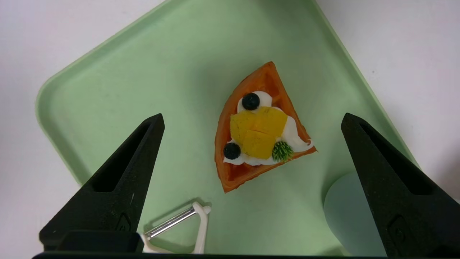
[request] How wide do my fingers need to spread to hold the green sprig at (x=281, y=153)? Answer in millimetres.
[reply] 15 millimetres.
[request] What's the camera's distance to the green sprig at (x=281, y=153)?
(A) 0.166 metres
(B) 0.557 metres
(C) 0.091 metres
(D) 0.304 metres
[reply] A
